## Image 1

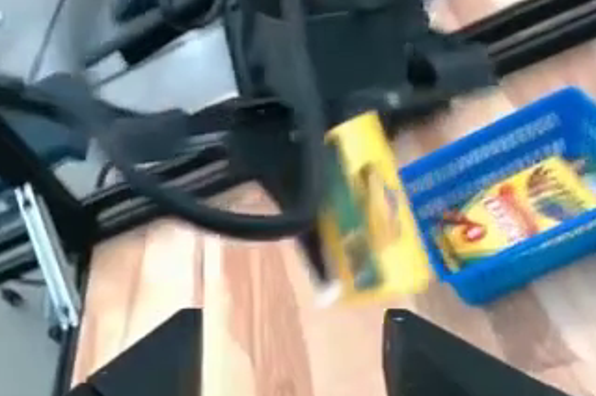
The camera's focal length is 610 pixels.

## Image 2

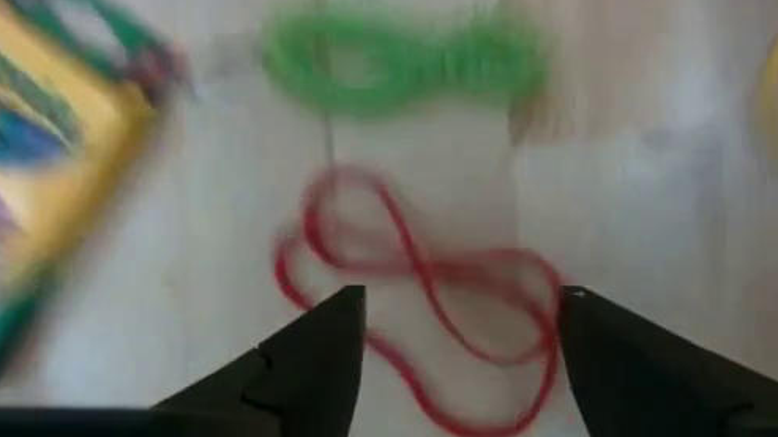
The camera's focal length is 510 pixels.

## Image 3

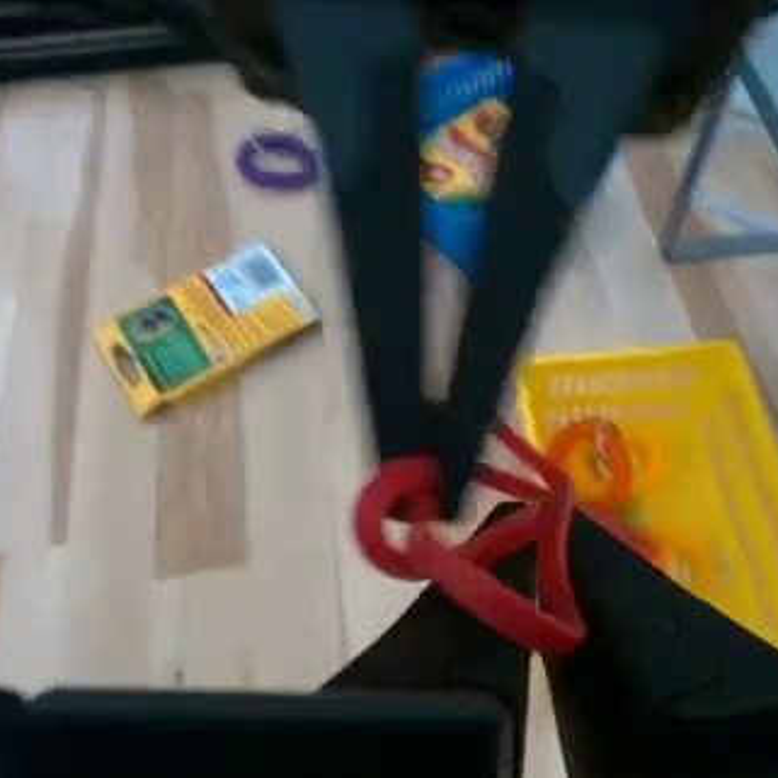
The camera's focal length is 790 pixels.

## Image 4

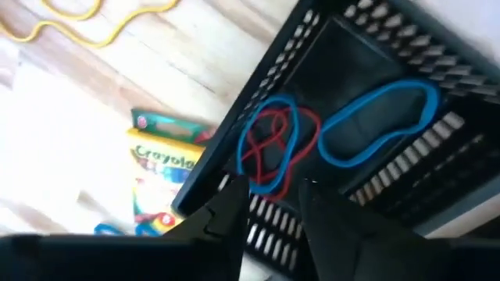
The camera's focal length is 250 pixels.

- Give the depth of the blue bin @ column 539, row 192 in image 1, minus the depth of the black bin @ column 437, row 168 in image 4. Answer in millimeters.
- 295 mm
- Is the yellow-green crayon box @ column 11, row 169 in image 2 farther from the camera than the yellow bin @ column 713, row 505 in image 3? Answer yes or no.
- No
